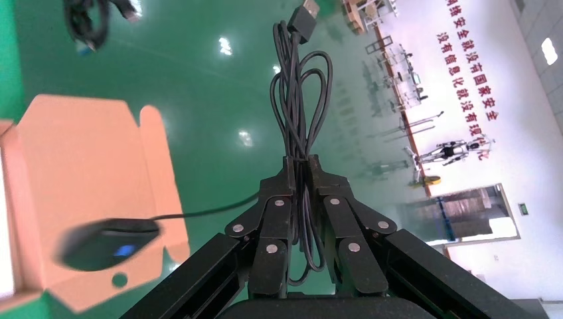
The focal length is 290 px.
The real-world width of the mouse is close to 7 centimetres.
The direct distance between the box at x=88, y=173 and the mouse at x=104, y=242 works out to 11 centimetres.
